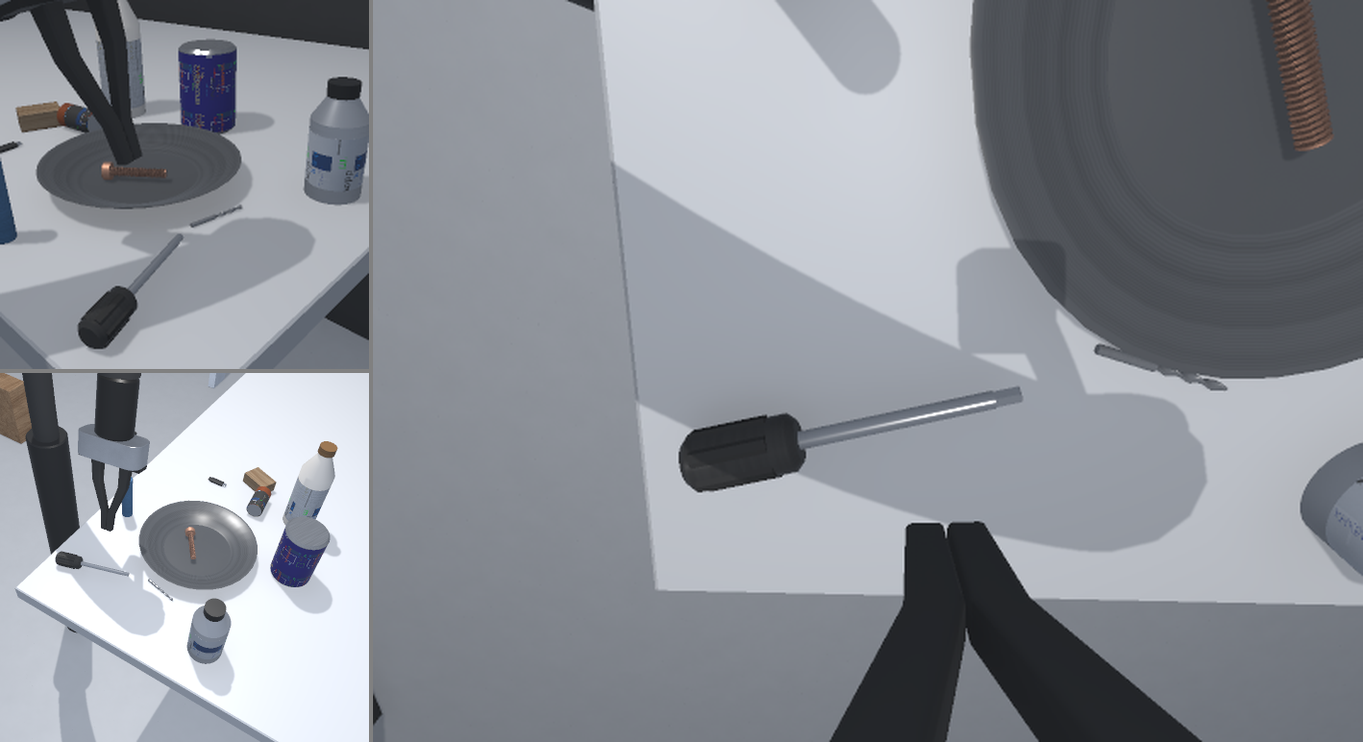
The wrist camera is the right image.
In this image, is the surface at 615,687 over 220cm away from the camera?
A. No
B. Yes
A.
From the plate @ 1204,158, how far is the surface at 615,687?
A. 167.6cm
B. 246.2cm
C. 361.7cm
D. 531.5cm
A.
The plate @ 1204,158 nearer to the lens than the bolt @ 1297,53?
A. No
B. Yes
A.
